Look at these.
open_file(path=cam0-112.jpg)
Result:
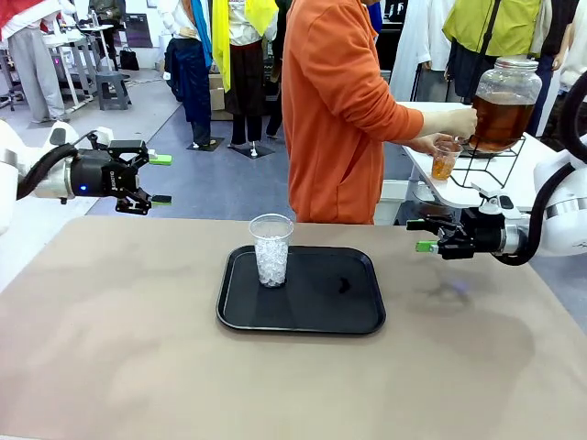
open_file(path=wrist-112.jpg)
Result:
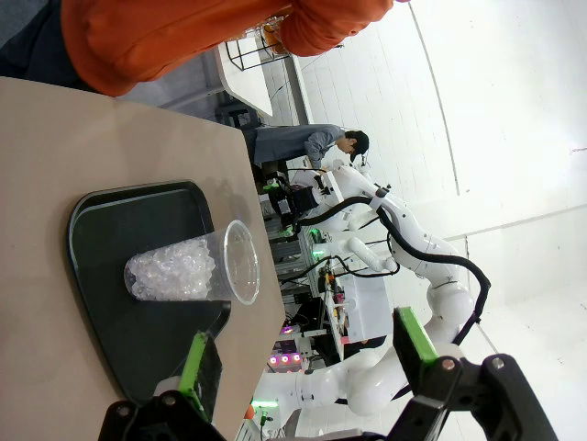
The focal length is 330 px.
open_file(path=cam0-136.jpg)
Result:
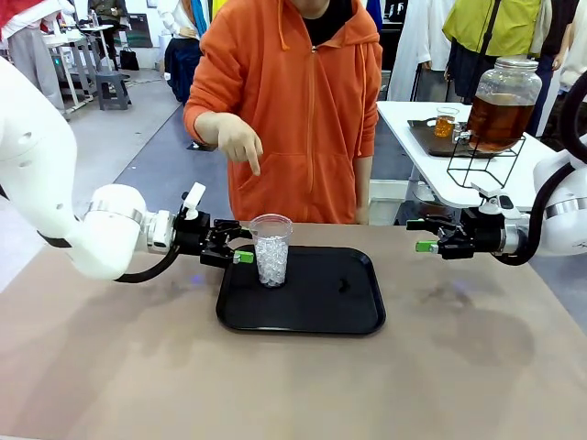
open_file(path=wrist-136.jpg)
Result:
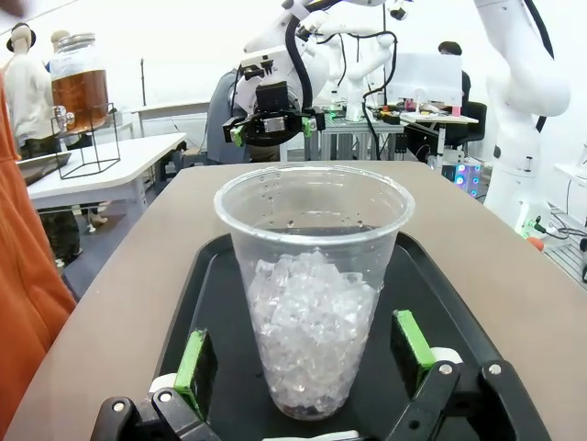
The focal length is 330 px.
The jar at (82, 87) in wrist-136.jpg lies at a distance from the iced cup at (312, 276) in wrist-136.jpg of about 0.83 m.
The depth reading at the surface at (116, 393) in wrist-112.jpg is 0.30 m.
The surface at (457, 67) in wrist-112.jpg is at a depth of 3.38 m.
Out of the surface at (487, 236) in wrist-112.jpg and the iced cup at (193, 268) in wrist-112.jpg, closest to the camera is the iced cup at (193, 268) in wrist-112.jpg.
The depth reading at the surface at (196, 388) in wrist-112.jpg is 0.11 m.
